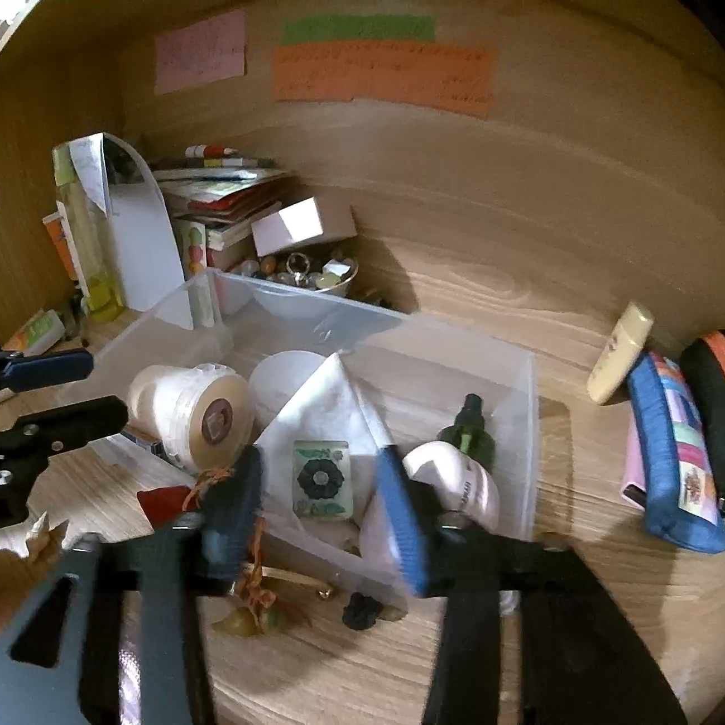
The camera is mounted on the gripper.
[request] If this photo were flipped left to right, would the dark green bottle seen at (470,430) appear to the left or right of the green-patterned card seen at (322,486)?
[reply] Left.
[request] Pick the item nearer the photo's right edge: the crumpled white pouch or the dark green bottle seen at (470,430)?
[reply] The dark green bottle.
